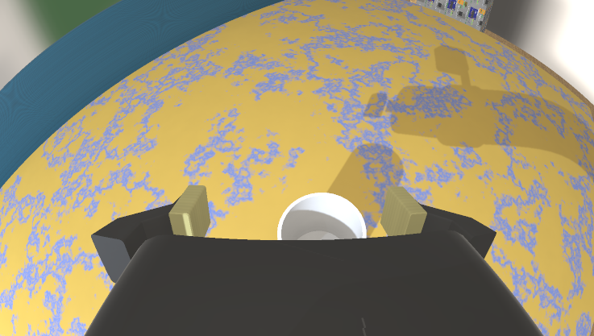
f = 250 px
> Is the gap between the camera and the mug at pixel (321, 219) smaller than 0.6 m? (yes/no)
yes
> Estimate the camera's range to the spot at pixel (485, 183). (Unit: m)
0.291 m
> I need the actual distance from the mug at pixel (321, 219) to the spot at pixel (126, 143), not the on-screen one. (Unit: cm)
36.9 cm
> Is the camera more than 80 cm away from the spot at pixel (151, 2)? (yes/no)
no
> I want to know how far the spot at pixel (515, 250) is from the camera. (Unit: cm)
23.0 cm
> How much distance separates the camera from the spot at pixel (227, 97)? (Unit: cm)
42.2 cm
